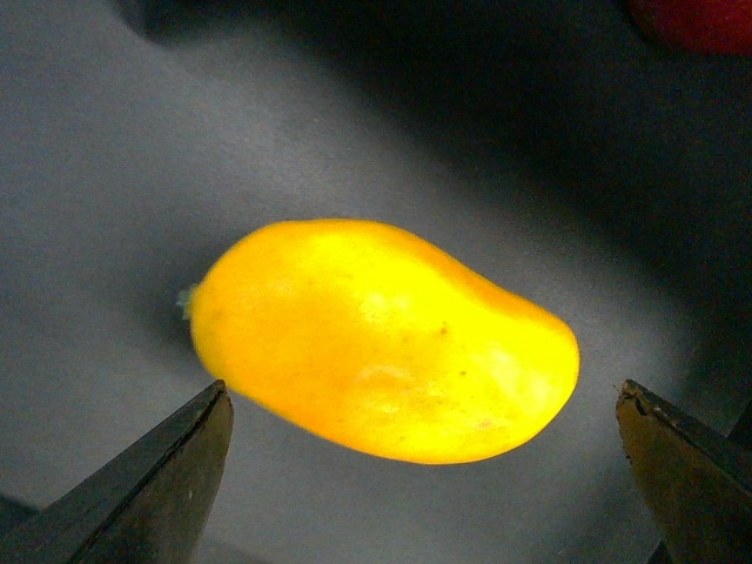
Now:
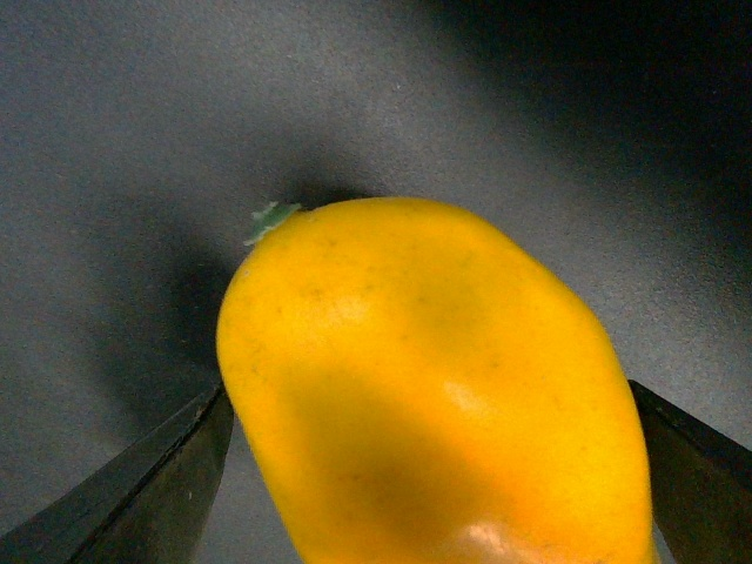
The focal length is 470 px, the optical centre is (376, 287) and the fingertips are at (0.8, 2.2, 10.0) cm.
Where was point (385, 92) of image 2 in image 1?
[309, 124]
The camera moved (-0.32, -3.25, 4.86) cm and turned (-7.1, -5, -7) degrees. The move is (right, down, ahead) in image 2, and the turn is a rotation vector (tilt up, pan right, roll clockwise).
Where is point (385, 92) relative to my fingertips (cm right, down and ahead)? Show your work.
Match in image 1: (309, 124)
Lens distortion: small
Without the rotation = (309, 124) rotated by (7.1, 5, 7) degrees = (373, 52)
Parallax in y = 52 − 92 = -40 px
Pixels from centre = 52 − 287 = -235 px
Depth = (focal length × move down − pixels from centre × move ahead) ÷ parallax = (470 × (-3.25) − (-235) × 4.86) ÷ (-40) = (-1527.5 − (-1142.1)) ÷ (-40) = -385.4 ÷ (-40) = 9.6 cm
Right of the camera = (x − centre x) × depth ÷ focal length = (385 − 376) × 9.6 ÷ 470 = 0.2 cm
Down from the camera = (y − centre y) × depth ÷ focal length = (92 − 287) × 9.6 ÷ 470 = -4.0 cm
From the fingertips = (right, down, depth) − fingertips = (0.2, -4.0, 9.6) − (0.8, 2.2, 10.0) = (-0.6, -6.2, -0.4) cm
Would closing now pinch that exact spot? no
